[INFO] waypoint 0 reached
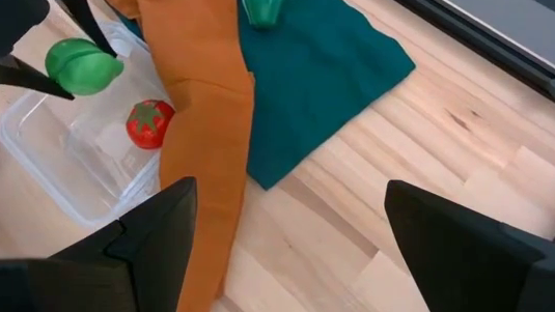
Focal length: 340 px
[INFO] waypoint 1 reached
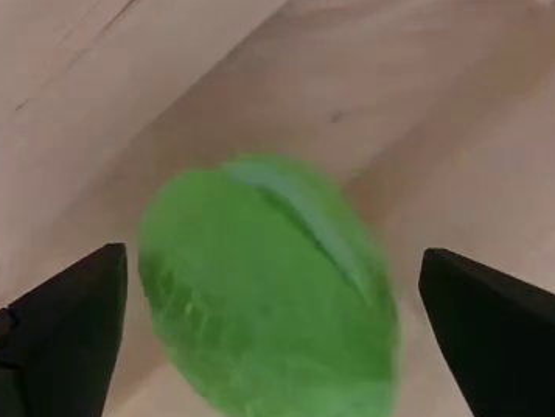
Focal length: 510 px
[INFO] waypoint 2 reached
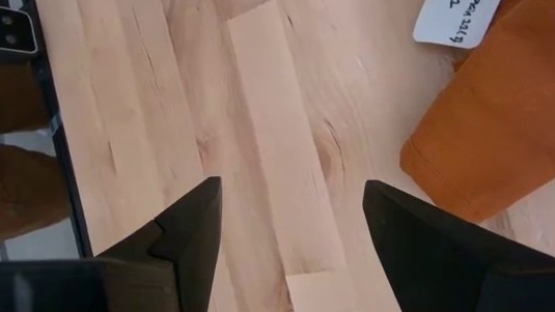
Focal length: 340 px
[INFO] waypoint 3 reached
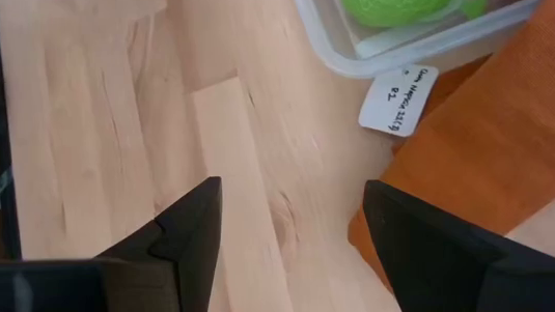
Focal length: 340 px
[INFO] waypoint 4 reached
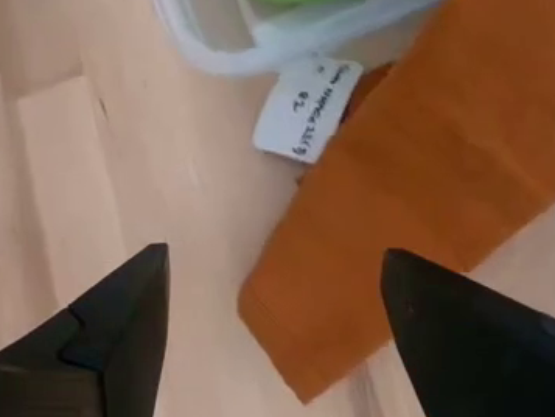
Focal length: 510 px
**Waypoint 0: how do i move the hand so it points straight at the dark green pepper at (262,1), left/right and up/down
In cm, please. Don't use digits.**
left zero centimetres and up seven centimetres

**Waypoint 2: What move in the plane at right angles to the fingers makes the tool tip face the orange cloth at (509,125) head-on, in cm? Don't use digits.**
right eleven centimetres and up one centimetre

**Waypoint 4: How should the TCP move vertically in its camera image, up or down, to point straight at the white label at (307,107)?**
up

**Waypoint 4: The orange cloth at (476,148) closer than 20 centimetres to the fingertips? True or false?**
true

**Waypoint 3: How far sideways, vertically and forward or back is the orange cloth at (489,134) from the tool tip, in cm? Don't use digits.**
right ten centimetres, up zero centimetres and forward five centimetres

